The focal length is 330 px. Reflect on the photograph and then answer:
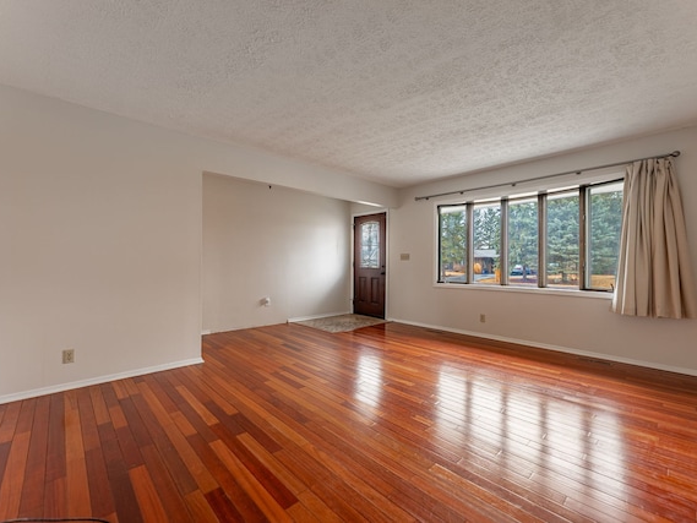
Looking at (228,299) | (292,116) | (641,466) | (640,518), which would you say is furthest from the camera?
(228,299)

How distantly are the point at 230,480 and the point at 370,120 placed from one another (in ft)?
9.81

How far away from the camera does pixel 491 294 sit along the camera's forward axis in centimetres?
482

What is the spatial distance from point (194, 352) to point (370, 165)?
323 centimetres

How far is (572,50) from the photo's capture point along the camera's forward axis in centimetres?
203

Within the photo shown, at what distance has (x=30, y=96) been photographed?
2874 millimetres

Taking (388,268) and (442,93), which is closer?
(442,93)

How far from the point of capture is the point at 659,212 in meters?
3.25

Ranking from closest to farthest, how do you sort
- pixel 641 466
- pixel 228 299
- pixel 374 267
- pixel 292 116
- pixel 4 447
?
pixel 641 466 → pixel 4 447 → pixel 292 116 → pixel 228 299 → pixel 374 267

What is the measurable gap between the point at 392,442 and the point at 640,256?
3.27 metres

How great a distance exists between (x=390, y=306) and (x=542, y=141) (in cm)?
375

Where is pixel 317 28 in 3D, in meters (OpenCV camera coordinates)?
(-0.17, -1.35, 1.94)

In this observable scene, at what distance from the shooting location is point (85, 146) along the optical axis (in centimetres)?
312

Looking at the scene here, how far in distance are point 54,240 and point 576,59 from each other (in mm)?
4260

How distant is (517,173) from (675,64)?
92.9 inches

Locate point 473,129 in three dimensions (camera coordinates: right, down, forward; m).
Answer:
(1.27, -1.34, 3.31)

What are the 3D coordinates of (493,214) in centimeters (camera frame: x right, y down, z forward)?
(221, -71, 499)

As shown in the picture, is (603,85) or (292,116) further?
(292,116)

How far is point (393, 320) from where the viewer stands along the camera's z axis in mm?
6244

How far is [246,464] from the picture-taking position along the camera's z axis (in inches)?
74.6

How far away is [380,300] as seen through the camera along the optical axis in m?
6.61

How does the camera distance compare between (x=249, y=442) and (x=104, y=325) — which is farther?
(x=104, y=325)

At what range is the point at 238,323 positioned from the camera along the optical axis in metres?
5.55
